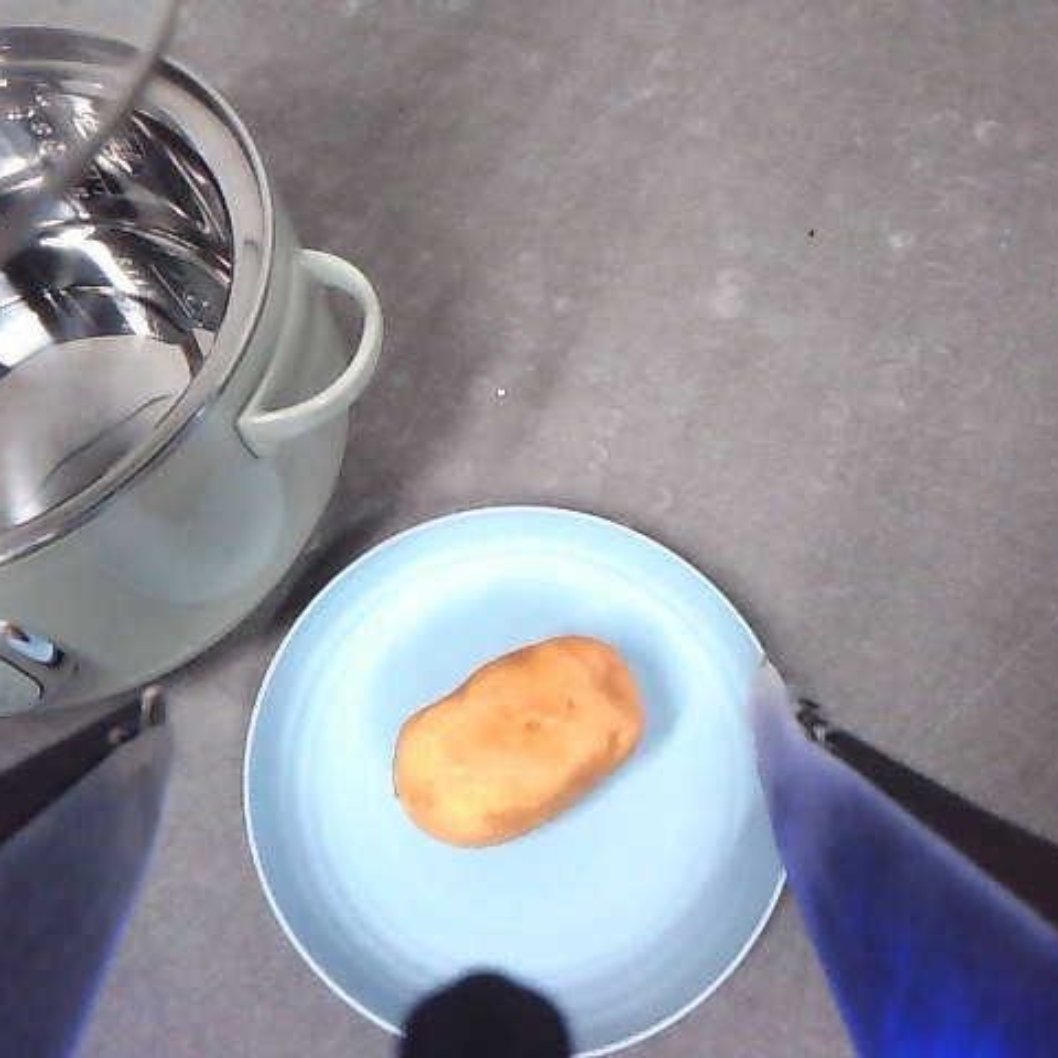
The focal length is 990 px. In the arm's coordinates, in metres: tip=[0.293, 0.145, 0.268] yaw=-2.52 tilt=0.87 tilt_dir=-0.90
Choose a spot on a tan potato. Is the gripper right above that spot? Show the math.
Tan potato: at (543, 721)
Spot straight below the gripper: (504, 937)
Gap right in the image ≈ 0.015 m
Gap up in the image ≈ 0.061 m
Image right, in the arm's axes = (cos(yaw), sin(yaw)) = (cos(-2.52), sin(-2.52)) = (-0.813, -0.582)
Image up, in the arm's axes = (-sin(yaw), cos(yaw)) = (0.582, -0.813)
Move = gap right * image right + gap up * image up = 0.015 * (-0.813, -0.582) + 0.061 * (0.582, -0.813) = (0.023, -0.058) m
Target = tip + move = (0.293, 0.145) + (0.023, -0.058) = (0.316, 0.087) m
Length of the move = sqrt(0.023^2 + (-0.058)^2) = 0.062 m
Lined up (within 0.02 m)? 0.062 >= 0.02, so no
